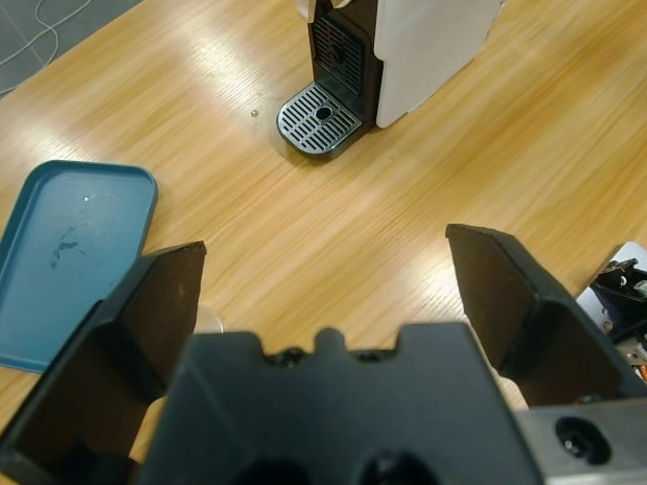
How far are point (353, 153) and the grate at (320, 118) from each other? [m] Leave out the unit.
0.054
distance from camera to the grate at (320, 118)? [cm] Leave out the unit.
36.5
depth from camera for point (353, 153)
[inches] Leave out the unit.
14.8
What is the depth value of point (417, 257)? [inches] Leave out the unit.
13.0
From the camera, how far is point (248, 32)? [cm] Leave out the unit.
44.8
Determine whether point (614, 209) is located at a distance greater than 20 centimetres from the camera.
Yes.
